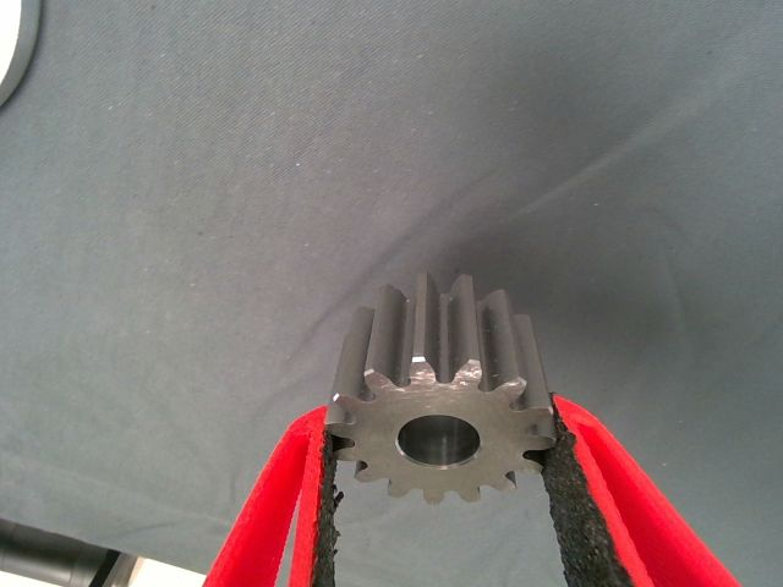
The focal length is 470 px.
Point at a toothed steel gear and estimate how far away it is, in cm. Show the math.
Position in the image: (442, 404)
Edges: (333, 388), (546, 388)
Size in pixels = 546 - 333 = 213 px
True size ≈ 3.7 cm
Depth = focal length × true size / size in pixels = 470 × 3.7 / 213 = 8.2 cm
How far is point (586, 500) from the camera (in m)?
0.07
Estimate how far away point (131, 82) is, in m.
0.15
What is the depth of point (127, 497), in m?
0.25
